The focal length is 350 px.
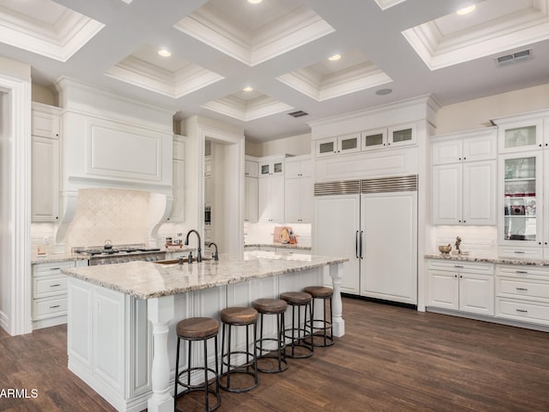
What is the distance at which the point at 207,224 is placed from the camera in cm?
728

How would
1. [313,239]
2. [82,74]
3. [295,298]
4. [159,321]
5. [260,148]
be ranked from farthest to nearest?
1. [260,148]
2. [313,239]
3. [82,74]
4. [295,298]
5. [159,321]

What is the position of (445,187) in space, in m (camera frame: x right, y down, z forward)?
(2.56, -0.27, 5.30)

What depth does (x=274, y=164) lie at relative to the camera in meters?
7.55

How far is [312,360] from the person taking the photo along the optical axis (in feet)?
11.2

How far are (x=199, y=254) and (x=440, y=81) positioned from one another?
3.81 m

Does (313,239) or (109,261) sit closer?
(109,261)

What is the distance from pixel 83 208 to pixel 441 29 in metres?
5.29

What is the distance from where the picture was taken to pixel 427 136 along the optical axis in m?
5.32

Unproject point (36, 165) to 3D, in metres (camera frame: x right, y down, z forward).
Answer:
(-3.01, -0.51, 4.35)

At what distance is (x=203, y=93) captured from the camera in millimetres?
5074

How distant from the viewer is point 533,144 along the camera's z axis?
459cm

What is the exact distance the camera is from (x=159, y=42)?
3.65 m

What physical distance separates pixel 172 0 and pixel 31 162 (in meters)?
2.84

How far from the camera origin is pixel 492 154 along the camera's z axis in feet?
16.1

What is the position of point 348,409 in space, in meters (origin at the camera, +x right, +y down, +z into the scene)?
(0.53, 1.47, 2.54)

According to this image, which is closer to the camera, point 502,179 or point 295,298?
point 295,298

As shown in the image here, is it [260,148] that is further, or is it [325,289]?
[260,148]

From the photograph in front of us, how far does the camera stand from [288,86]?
15.9 feet

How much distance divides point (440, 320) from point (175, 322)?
147 inches

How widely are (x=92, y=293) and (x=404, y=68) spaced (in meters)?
4.14

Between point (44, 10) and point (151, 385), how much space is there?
3.77m

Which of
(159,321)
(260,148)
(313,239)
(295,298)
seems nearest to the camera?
(159,321)
